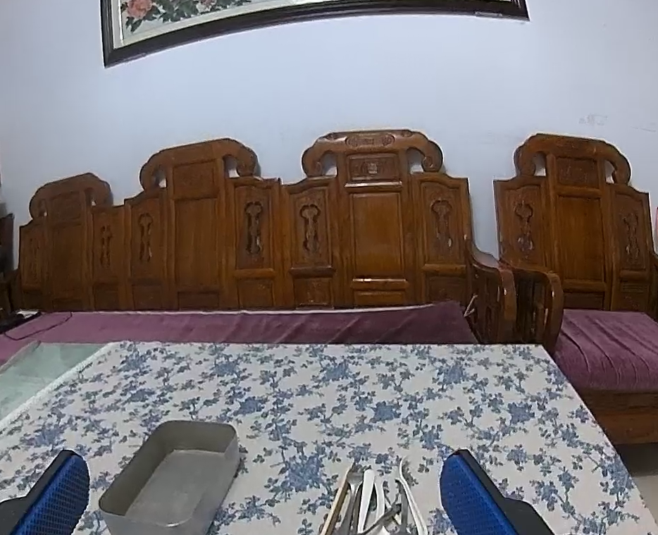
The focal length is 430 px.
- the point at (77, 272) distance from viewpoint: 1.783m.
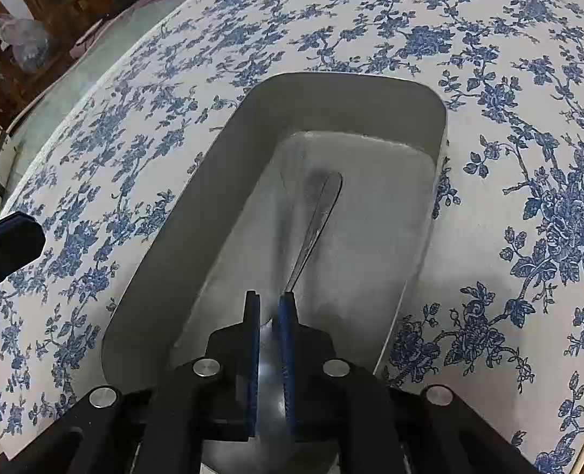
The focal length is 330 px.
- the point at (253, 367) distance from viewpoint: 0.084m.
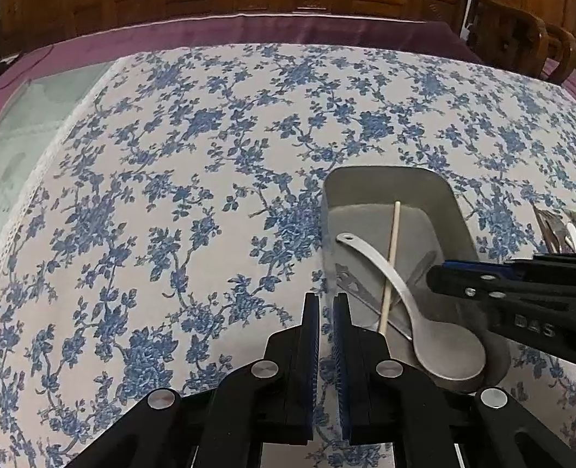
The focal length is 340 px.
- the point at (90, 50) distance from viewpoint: 0.907m.
